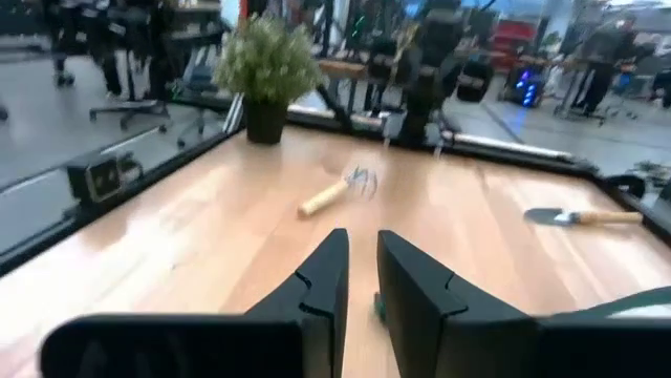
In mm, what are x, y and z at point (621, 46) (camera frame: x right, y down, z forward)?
(4146, -2031, 4856)

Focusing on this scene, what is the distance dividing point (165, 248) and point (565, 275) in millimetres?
440

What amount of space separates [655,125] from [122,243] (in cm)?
705.5

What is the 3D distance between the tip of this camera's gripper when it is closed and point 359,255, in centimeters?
27.2

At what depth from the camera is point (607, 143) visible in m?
4.548

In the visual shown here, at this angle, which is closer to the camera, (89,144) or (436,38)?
(436,38)

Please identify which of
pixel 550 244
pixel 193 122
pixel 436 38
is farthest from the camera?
pixel 193 122

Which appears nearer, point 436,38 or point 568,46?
point 436,38

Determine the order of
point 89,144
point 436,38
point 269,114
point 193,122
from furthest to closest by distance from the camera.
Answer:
1. point 89,144
2. point 193,122
3. point 269,114
4. point 436,38

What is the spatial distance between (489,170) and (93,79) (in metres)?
5.195

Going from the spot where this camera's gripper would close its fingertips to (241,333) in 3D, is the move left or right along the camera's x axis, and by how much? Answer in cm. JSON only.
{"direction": "left", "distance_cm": 2.0}

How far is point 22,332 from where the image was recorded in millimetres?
244

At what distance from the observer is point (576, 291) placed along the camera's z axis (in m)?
0.362

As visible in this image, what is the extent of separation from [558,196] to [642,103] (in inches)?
250.11

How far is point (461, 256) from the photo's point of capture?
0.397 meters

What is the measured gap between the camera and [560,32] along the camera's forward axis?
16.434 ft

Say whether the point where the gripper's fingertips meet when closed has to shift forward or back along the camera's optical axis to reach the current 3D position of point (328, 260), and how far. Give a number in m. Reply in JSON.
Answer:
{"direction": "back", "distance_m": 0.029}

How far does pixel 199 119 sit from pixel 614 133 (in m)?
6.337

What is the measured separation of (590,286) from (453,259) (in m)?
0.152

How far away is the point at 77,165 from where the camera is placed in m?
0.362

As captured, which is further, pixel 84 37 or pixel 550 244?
pixel 84 37

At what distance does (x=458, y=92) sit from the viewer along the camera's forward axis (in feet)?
1.765

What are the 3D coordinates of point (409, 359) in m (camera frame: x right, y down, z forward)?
(0.017, 0.039, 0.077)

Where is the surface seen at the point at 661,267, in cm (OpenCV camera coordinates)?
(41.2, 10.0, 42.5)

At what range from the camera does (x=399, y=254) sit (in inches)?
3.37

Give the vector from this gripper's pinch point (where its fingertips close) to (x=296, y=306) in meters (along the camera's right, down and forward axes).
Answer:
(-0.017, 0.003, -0.048)

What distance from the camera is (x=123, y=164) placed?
1.382 feet
